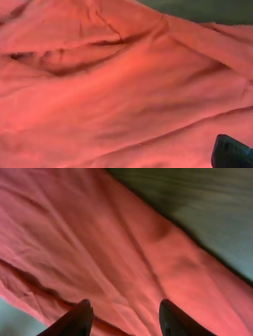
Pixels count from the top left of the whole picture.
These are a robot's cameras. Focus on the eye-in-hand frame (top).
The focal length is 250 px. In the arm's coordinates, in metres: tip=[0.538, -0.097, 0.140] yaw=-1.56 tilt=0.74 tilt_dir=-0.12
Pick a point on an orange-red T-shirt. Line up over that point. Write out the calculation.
Orange-red T-shirt: pixel (138, 99)
Spot straight below the gripper: (72, 138)
Gap right in the picture ≈ 0.063 m
Gap up in the picture ≈ 0.036 m
Picture right, in the arm's axes = (cos(yaw), sin(yaw)) = (cos(-1.56), sin(-1.56)) = (0.011, -1.000)
Picture up, in the arm's axes = (-sin(yaw), cos(yaw)) = (1.000, 0.011)
Move = gap right × picture right + gap up × picture up = 0.063 × (0.011, -1.000) + 0.036 × (1.000, 0.011) = (0.037, -0.063) m
Goal = tip + move = (0.538, -0.097) + (0.037, -0.063) = (0.575, -0.160) m
Distance to move = √(0.037² + (-0.063)²) = 0.073 m
Lined up to begin with (within 0.02 m)? 0.073 ≥ 0.02, so no
